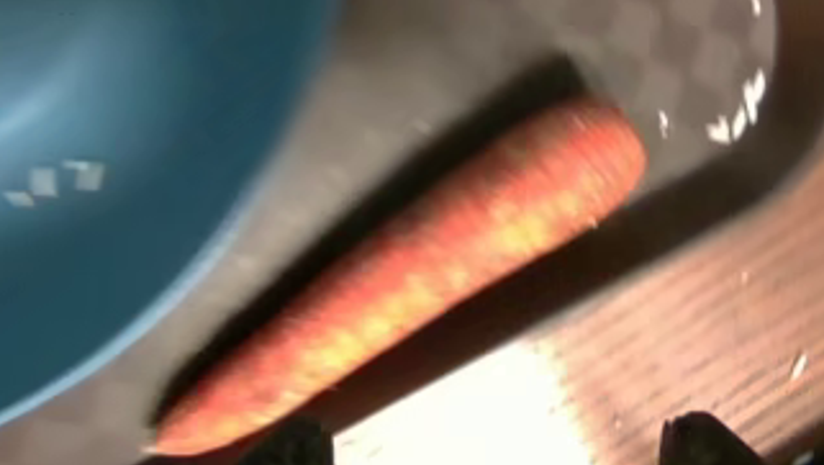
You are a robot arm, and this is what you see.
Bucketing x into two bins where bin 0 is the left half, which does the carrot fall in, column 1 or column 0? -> column 1
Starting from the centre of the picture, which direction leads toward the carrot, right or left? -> right
